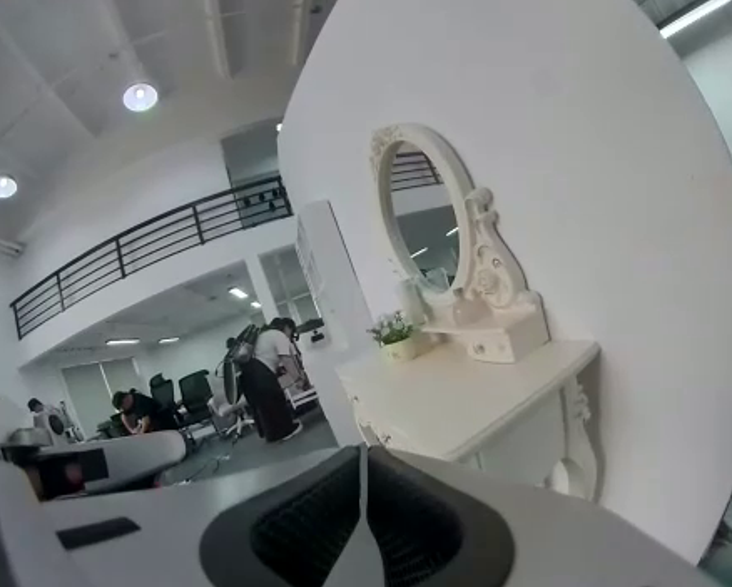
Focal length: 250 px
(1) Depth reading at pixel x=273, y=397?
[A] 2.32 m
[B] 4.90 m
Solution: [A] 2.32 m
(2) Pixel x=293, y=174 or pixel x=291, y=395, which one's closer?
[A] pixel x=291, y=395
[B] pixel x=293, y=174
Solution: [A] pixel x=291, y=395
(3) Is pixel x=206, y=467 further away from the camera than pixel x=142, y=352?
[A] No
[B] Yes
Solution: [A] No
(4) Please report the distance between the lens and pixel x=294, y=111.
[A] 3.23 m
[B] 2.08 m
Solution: [B] 2.08 m
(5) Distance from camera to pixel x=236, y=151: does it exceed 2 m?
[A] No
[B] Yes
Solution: [B] Yes
